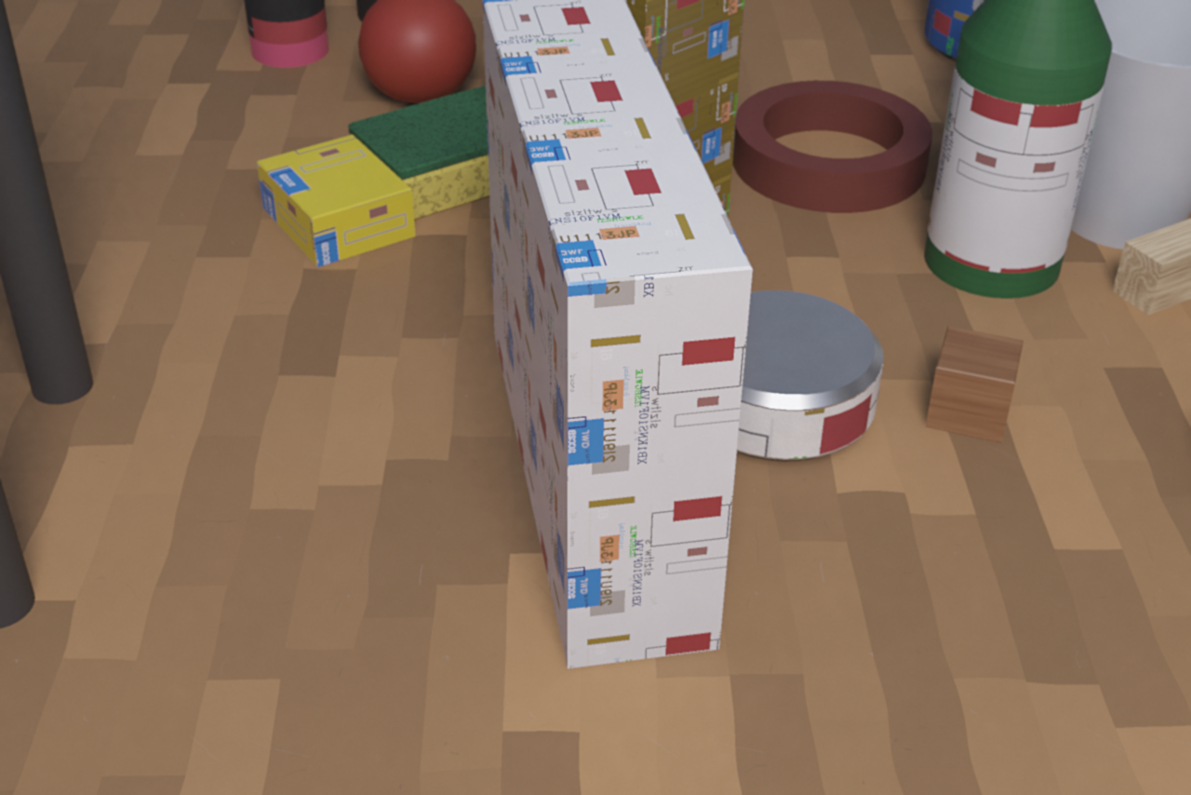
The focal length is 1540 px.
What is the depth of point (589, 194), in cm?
49.5
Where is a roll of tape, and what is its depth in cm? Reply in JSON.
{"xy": [827, 175], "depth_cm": 79.7}
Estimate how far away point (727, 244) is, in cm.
47.2
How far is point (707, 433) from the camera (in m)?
0.50
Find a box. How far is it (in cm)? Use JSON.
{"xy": [336, 200], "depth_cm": 75.8}
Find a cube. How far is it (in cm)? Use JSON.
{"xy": [974, 384], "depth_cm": 64.7}
